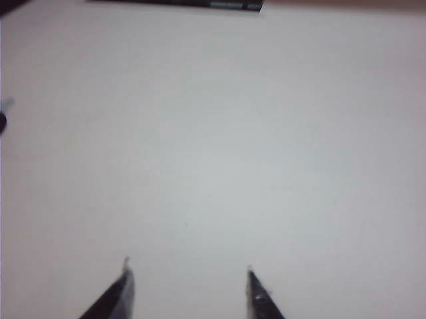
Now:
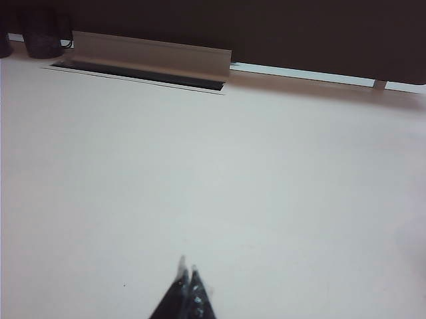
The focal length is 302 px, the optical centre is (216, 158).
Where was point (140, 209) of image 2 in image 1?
[192, 153]
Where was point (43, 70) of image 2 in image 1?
[82, 9]
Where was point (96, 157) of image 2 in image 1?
[147, 104]
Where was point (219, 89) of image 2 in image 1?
[259, 10]
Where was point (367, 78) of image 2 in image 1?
out of view
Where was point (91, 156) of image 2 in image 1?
[143, 103]
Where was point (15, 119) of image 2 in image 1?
[70, 69]
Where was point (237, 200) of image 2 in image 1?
[281, 140]
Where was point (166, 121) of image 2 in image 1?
[208, 57]
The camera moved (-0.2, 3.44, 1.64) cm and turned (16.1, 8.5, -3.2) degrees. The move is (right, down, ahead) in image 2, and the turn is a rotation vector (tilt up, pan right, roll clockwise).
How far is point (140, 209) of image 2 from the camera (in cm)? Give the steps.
Same point in image 1: (192, 153)
Lens distortion: small
With the camera's turn undone = (192, 153) rotated by (-16.1, -8.5, 3.2) degrees = (142, 238)
Shift in y = 238 − 209 = 29 px
Pixels from centre = 238 − 158 = 80 px
Depth = (focal length × move down − pixels from centre × move ahead) / shift = (302 × 3.44 − 80 × 1.64) / 29 = (1038.88 − 131.2) / 29 = 907.68 / 29 = 31.3 cm
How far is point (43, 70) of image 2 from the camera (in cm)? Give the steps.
Same point in image 1: (82, 9)
Lens distortion: small
With the camera's turn undone = (82, 9) rotated by (-16.1, -8.5, 3.2) degrees = (47, 89)
Shift in y = 89 − 70 = 19 px
Pixels from centre = 89 − 158 = -69 px
Depth = (focal length × move down − pixels from centre × move ahead) / shift = (302 × 3.44 − (-69) × 1.64) / 19 = (1038.88 − (-113.16)) / 19 = 1152.04 / 19 = 60.6 cm
